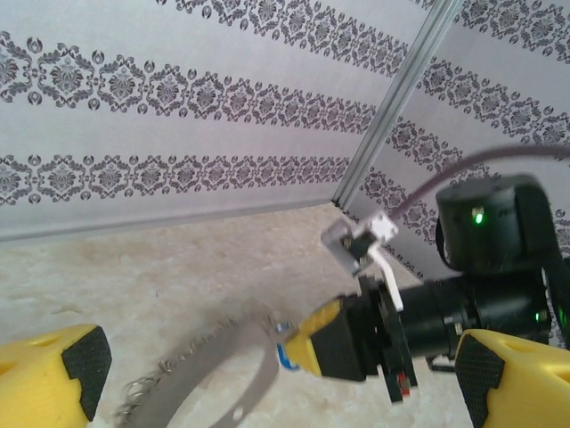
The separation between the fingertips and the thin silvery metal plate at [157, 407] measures 31 cm.
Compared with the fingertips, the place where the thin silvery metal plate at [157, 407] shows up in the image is lower.
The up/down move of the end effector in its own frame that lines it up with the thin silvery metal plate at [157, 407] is 24 cm down.
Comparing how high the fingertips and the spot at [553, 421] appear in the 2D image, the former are higher.
